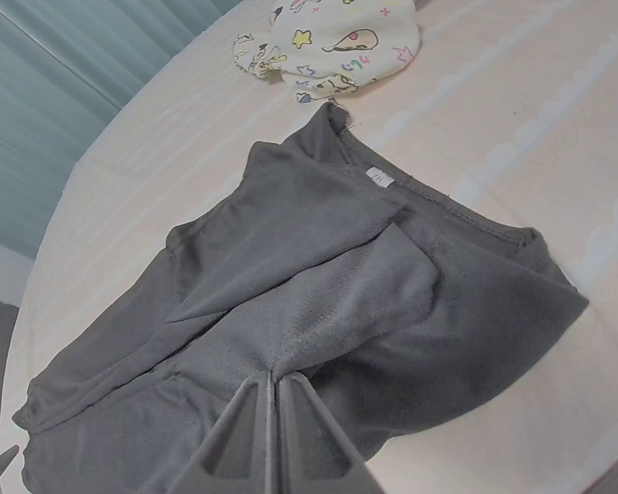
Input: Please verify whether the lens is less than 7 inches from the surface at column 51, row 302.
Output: No
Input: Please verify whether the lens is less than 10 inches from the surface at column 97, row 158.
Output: No
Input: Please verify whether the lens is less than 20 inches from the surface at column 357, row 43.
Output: Yes
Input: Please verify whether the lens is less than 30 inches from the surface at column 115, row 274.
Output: Yes
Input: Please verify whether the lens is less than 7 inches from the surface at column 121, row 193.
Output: No
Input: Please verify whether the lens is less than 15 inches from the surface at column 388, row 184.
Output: Yes
